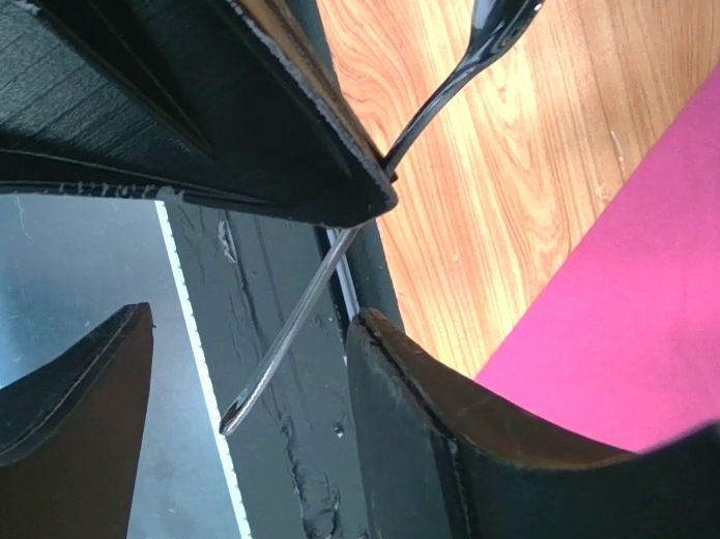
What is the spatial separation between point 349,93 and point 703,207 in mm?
165

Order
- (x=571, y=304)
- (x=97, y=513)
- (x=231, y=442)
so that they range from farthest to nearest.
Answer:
(x=231, y=442) > (x=571, y=304) > (x=97, y=513)

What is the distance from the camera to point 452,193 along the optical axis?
0.320 metres

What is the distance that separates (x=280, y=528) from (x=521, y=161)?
27.3 cm

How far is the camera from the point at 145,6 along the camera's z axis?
96 mm

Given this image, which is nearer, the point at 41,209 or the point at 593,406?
the point at 593,406

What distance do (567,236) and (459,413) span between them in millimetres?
220

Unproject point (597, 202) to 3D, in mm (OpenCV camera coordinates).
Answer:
(93, -27, 285)

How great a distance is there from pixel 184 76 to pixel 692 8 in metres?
0.215

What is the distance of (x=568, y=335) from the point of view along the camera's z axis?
302mm

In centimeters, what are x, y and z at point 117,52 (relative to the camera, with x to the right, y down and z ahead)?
(-3.8, -3.4, 9.9)

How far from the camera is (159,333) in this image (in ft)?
1.522

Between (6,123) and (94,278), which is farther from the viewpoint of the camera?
(94,278)

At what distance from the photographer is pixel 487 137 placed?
305 millimetres

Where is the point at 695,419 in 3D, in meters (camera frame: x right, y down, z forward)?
(0.126, 0.057, 0.280)

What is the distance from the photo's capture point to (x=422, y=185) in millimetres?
329

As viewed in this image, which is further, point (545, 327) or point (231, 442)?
point (231, 442)

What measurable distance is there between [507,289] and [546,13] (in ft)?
0.385

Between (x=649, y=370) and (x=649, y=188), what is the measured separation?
0.237ft

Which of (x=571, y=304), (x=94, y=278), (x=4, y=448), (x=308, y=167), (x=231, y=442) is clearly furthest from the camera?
(x=94, y=278)

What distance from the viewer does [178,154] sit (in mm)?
116

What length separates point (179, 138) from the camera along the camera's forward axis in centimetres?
11.2

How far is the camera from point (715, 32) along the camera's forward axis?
0.251m
